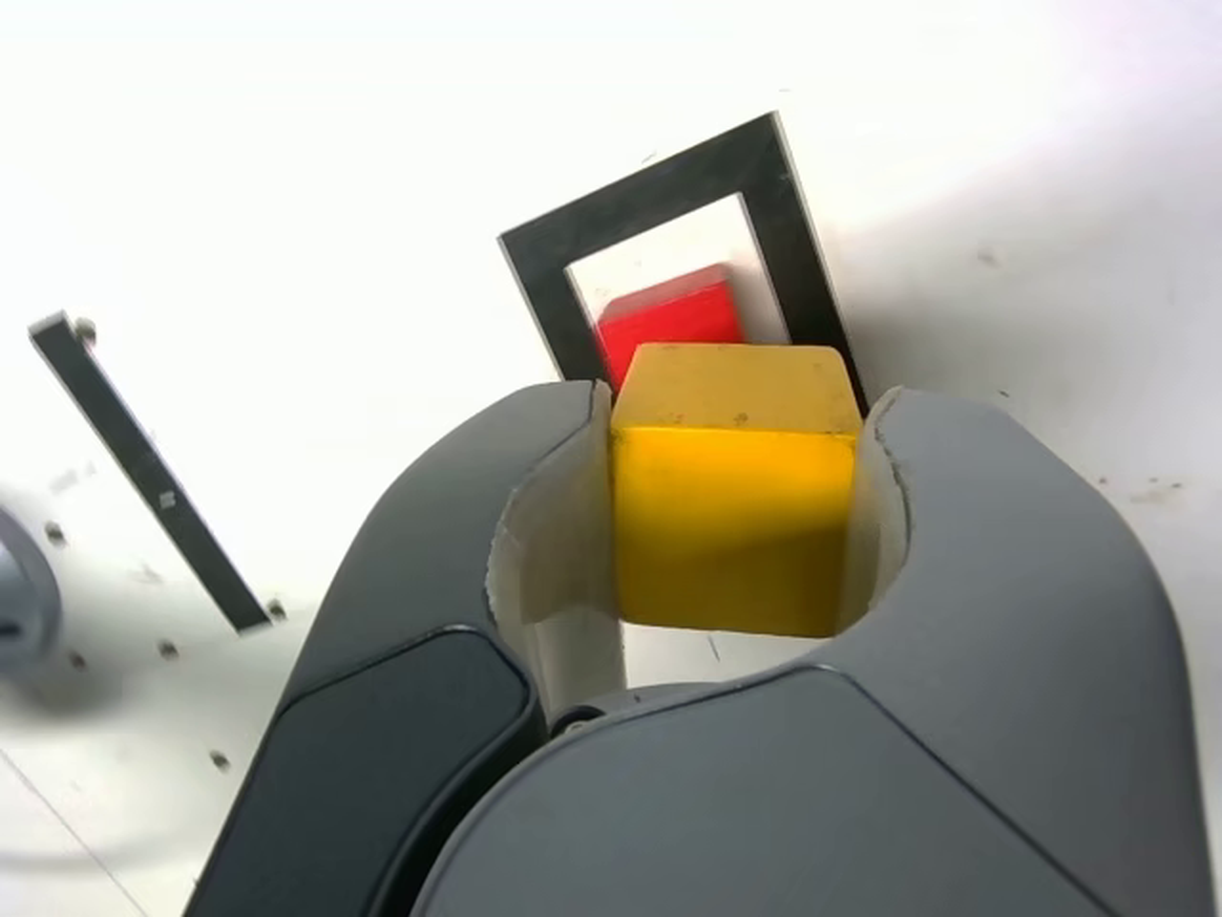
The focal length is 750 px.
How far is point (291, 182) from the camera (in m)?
0.255
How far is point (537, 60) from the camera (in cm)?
23.1
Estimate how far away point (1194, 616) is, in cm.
27.6
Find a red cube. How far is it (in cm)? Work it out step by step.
Pixel: (669, 321)
Edge pixels: (601, 350), (736, 298)
Apparent span = √((736 − 601)² + (350 − 298)²) = 145 px
Real span ≈ 4.3 cm
Distance from the camera = focal length × real span / apparent span = 750 × 4.3 / 145 = 22.2 cm
